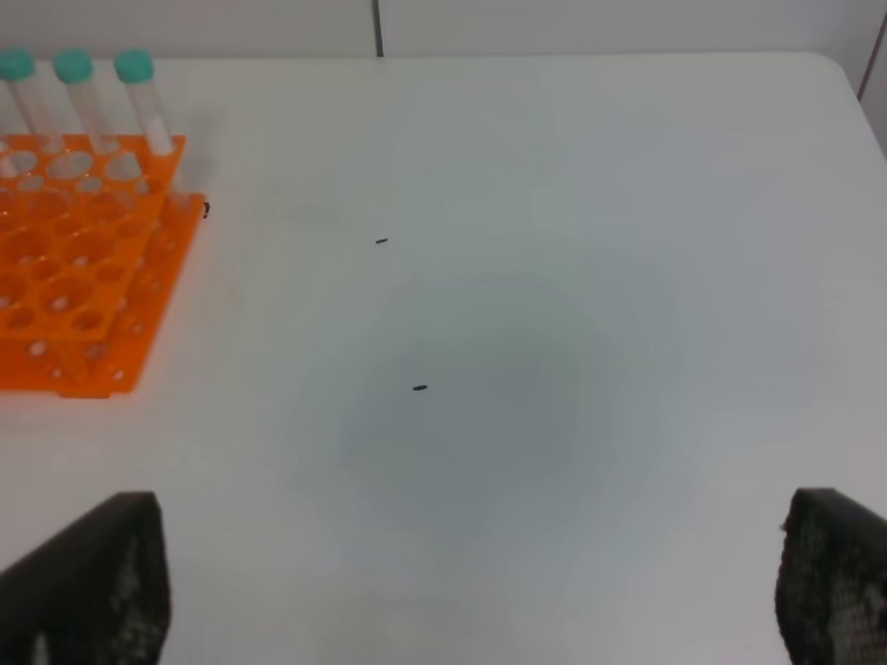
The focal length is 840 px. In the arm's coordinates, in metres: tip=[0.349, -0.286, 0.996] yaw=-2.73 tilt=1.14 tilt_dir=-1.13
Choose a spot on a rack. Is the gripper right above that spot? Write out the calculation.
Rack: pixel (68, 286)
Going straight down, the gripper lands: below the picture
Error right in the picture: about -0.209 m
Error up in the picture: about 0.279 m
Picture right, in the arm's axes = (cos(yaw), sin(yaw)) = (cos(-2.73), sin(-2.73)) = (-0.916, -0.400)
Picture up, in the arm's axes = (-sin(yaw), cos(yaw)) = (0.400, -0.916)
Move = error right * picture right + error up * picture up = -0.209 * (-0.916, -0.400) + 0.279 * (0.400, -0.916) = (0.303, -0.172) m
New position = tip + move = (0.349, -0.286) + (0.303, -0.172) = (0.652, -0.458) m
Length of the move = sqrt(0.303^2 + (-0.172)^2) = 0.348 m
Lined up (within 0.02 m)? 0.348 >= 0.02, so no
